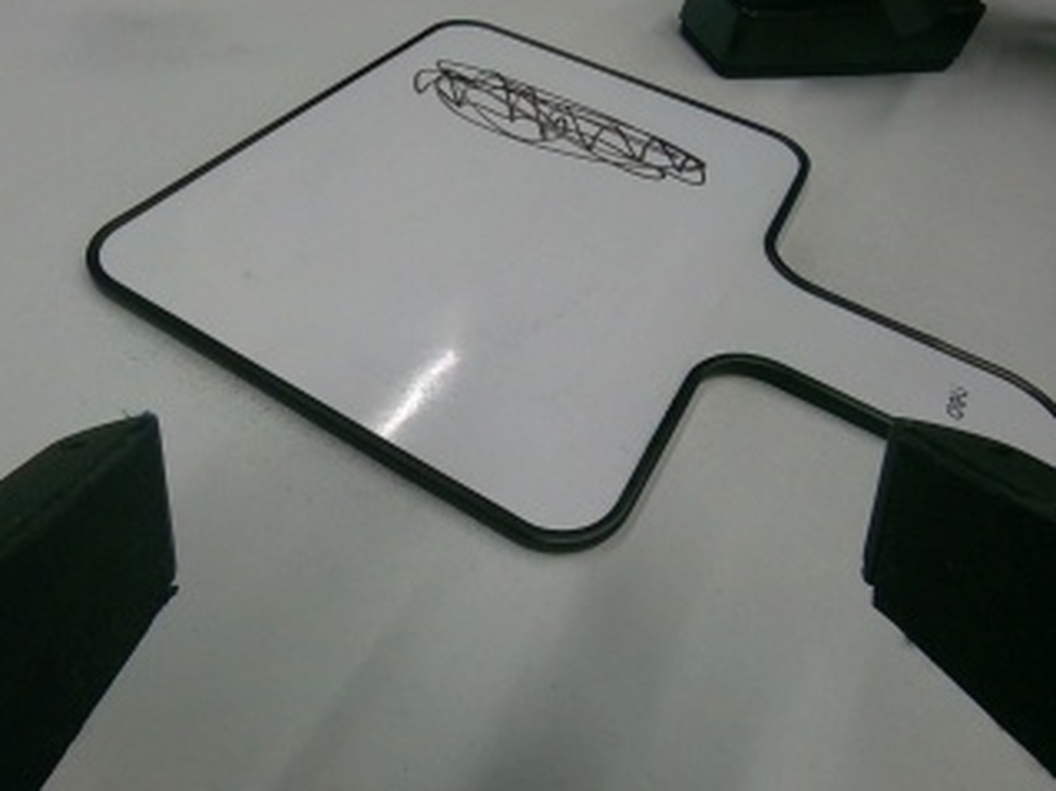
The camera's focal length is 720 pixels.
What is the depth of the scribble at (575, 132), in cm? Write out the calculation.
Real size ≈ 11.6 cm
Opposite edges: (417, 73), (702, 180)
Size in the image = √((702 − 417)² + (180 − 73)²) = 304 px
Depth = focal length × real size / size in the image = 720 × 11.6 / 304 = 27.5 cm
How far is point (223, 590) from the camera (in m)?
0.147
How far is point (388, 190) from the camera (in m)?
0.231
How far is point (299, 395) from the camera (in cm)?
17.6
